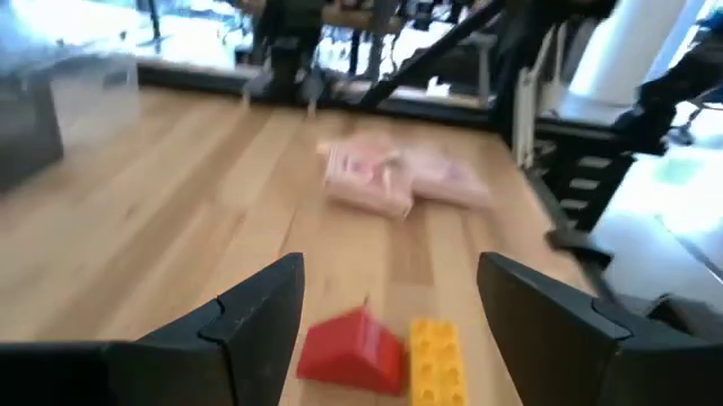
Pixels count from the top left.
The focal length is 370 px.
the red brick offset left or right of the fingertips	1.7 centimetres to the left
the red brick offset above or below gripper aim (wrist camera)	9.1 centimetres down
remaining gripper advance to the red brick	7.1 centimetres
